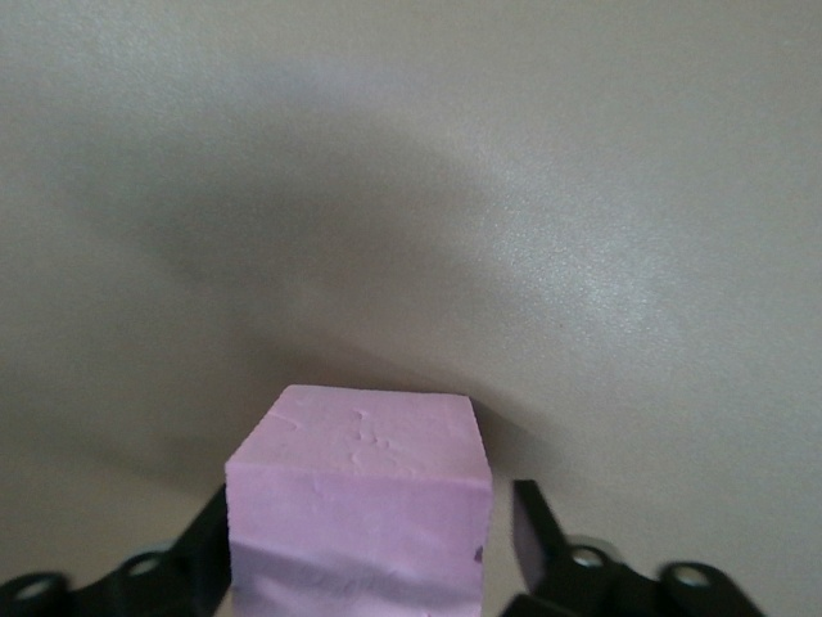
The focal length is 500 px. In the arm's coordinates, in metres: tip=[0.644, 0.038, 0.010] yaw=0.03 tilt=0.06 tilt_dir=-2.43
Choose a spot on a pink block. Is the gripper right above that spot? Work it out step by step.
Pink block: pixel (357, 487)
Spot straight below the gripper: (381, 491)
Offset right in the picture ≈ 0.001 m
Offset up in the picture ≈ 0.028 m
Picture right, in the arm's axes = (cos(yaw), sin(yaw)) = (cos(0.03), sin(0.03)) = (1.000, 0.030)
Picture up, in the arm's axes = (-sin(yaw), cos(yaw)) = (-0.030, 1.000)
Move = offset right × picture right + offset up × picture up = 0.001 × (1.000, 0.030) + 0.028 × (-0.030, 1.000) = (0.000, 0.028) m
Target = tip + move = (0.644, 0.038) + (0.000, 0.028) = (0.644, 0.066) m
Distance to move = √(0.000² + 0.028²) = 0.028 m
Lined up (within 0.02 m)? 0.028 ≥ 0.02, so no
